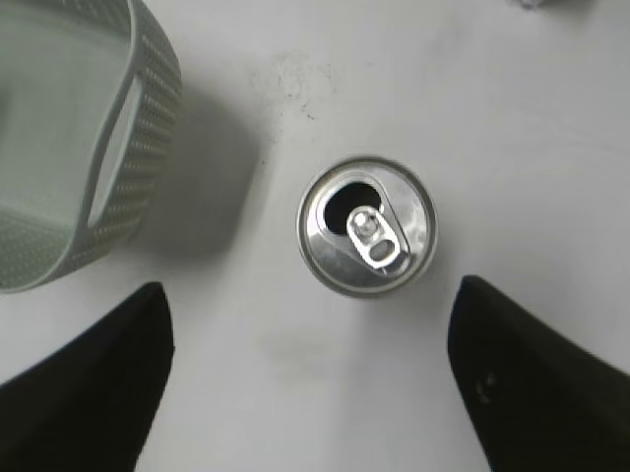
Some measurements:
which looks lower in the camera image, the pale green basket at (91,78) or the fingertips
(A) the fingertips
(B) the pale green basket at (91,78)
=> (A)
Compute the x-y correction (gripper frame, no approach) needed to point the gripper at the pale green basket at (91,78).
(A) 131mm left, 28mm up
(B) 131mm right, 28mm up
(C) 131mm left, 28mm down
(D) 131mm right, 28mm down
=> (A)
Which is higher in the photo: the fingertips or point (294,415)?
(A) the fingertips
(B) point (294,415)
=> (A)
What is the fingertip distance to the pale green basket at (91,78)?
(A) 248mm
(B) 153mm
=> (A)
